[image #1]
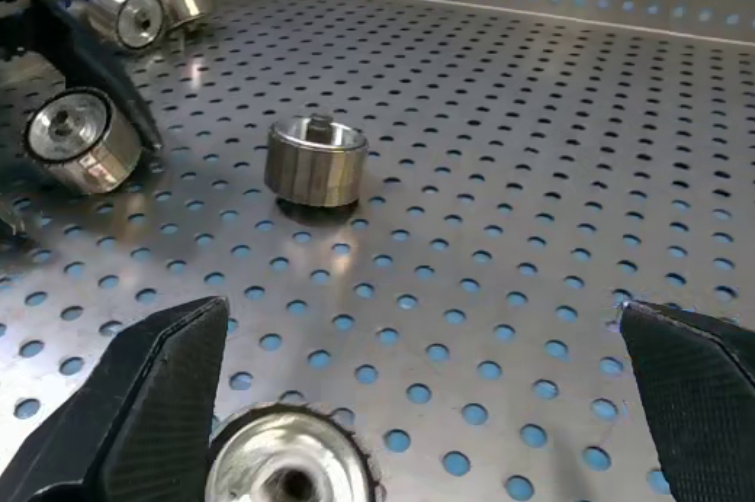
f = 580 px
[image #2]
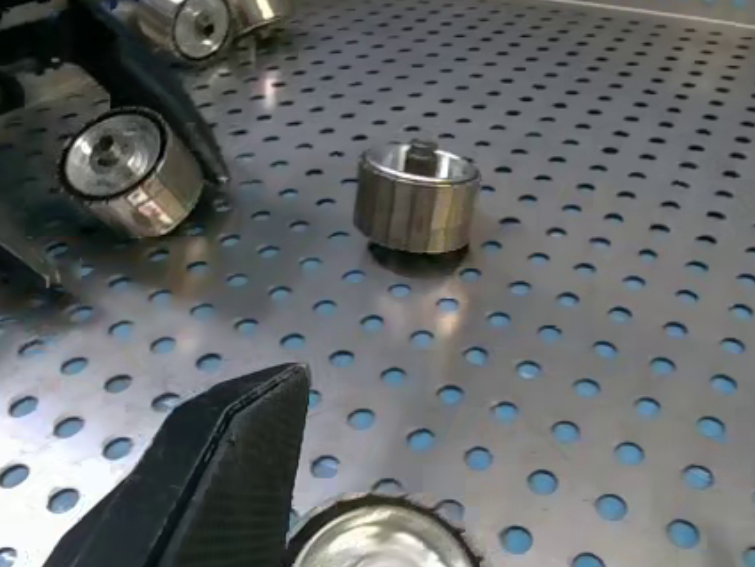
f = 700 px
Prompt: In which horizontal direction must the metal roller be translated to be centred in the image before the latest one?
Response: Right

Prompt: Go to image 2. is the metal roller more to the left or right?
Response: Left

